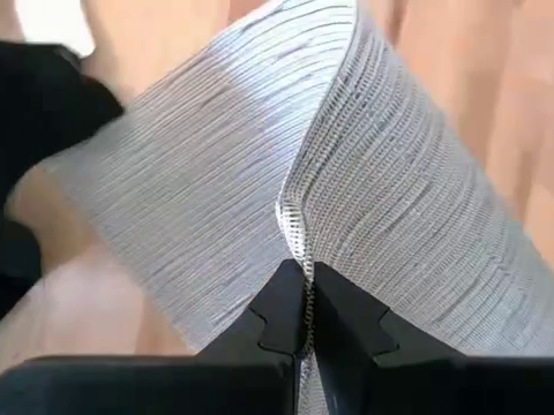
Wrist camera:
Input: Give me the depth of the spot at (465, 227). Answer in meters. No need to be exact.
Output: 0.28
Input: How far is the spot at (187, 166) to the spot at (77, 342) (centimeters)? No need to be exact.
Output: 12
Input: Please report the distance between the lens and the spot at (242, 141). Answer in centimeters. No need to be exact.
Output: 24
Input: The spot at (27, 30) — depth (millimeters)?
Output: 211
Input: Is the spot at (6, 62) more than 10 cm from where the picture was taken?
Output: yes
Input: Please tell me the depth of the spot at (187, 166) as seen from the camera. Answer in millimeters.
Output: 229
